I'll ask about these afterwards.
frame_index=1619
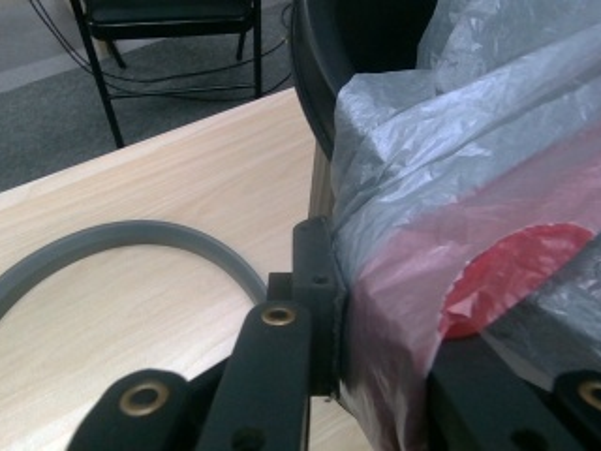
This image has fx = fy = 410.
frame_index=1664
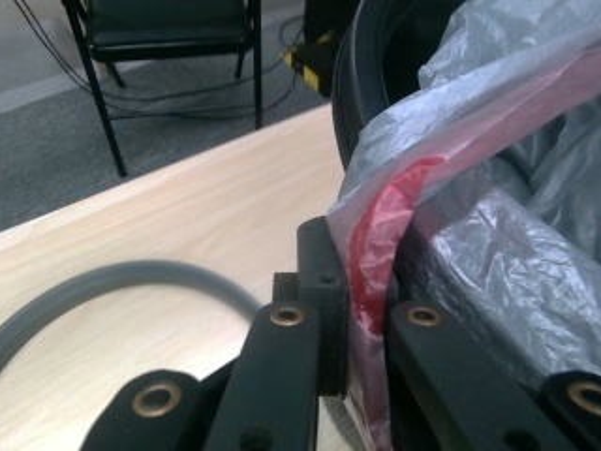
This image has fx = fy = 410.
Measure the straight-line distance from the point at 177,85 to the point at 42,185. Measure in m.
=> Approx. 0.585 m.
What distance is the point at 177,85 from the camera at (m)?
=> Approx. 1.483 m.
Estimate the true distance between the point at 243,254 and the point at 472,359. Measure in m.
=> Approx. 0.330 m.
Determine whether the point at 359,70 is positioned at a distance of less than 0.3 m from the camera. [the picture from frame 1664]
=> Yep.
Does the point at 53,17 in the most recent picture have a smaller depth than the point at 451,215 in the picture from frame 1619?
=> Nope.
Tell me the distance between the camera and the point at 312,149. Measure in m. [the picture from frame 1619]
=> Approx. 0.451 m.
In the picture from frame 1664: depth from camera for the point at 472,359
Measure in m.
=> Approx. 0.061 m.
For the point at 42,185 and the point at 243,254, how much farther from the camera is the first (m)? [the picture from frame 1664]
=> Approx. 0.803 m.
